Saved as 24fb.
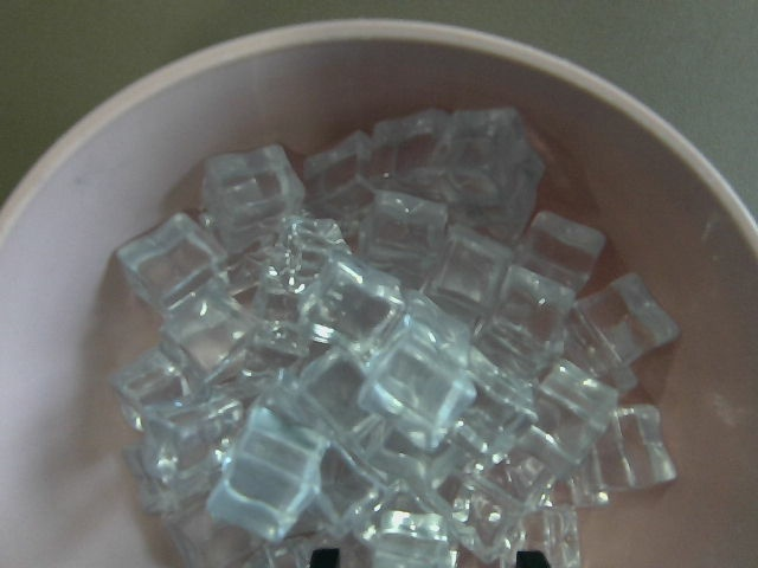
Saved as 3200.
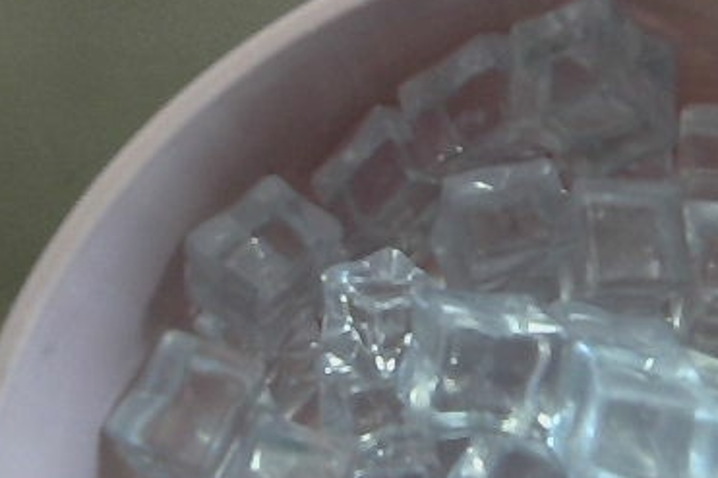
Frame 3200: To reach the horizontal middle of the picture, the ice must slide left.
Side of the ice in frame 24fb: left.
